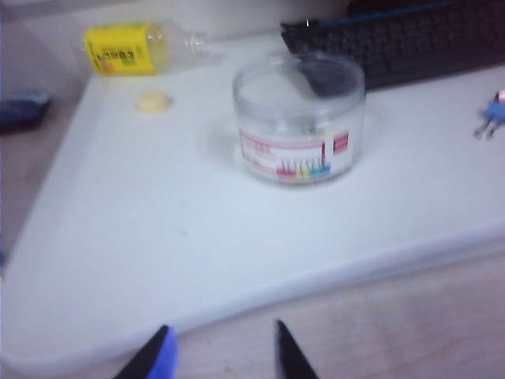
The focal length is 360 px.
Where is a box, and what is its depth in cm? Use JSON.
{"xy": [298, 119], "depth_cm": 23.9}
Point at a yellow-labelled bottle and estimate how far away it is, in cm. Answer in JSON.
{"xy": [134, 48], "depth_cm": 44.9}
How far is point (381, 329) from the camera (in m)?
0.244
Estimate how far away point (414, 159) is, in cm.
28.8
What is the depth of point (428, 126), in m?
0.319
